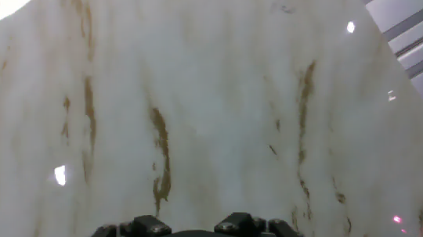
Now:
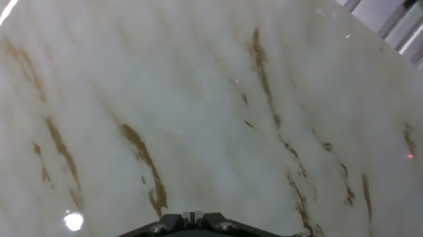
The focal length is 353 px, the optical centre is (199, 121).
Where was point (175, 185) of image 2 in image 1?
[181, 183]
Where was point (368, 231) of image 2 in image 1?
out of view
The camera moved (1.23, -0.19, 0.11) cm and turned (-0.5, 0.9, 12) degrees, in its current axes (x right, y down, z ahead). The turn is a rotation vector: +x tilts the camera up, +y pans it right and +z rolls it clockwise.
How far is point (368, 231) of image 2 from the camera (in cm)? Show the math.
Match in image 1: out of view, so can't triangulate
Depth by eye ≈ 34.5 cm
